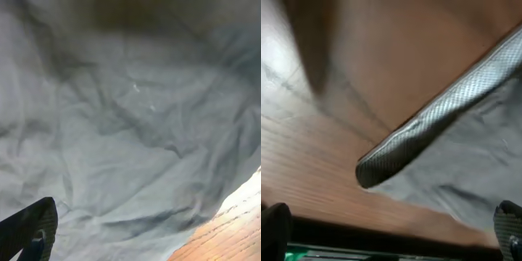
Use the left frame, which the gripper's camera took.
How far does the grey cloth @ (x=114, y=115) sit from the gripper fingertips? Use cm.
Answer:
9.7 centimetres
